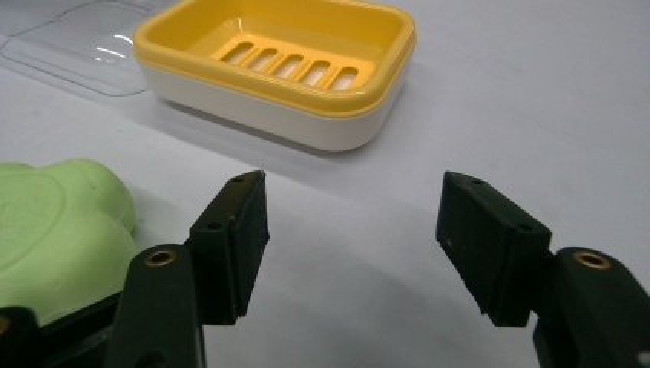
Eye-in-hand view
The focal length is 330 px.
[request] Which object lies further away from the lens, the spot at pixel (258, 39) or the spot at pixel (469, 23)?
A. the spot at pixel (469, 23) B. the spot at pixel (258, 39)
[reply] A
[request] Which object lies further away from the lens, the spot at pixel (580, 255) or the spot at pixel (521, 74)?
A. the spot at pixel (521, 74) B. the spot at pixel (580, 255)
[reply] A
[request] Which object lies further away from the lens, the spot at pixel (310, 37) or the spot at pixel (292, 138)?
A. the spot at pixel (310, 37) B. the spot at pixel (292, 138)
[reply] A
